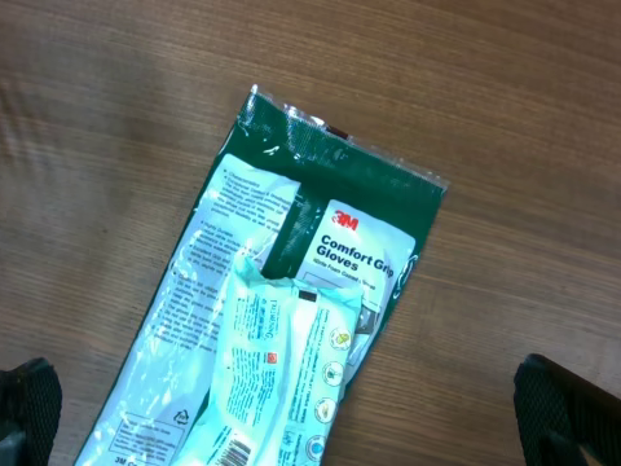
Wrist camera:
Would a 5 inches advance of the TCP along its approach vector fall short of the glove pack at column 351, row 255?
Yep.

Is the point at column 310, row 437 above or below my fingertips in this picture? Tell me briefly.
The point at column 310, row 437 appears below the fingertips in the picture.

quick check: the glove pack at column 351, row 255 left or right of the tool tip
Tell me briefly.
Right, as far as I can tell.

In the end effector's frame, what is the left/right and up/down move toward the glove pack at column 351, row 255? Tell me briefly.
You'd move 1.3 inches to the right and 2.1 inches down.

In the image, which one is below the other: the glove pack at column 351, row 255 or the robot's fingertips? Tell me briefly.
The robot's fingertips appear below the glove pack at column 351, row 255 in the image.

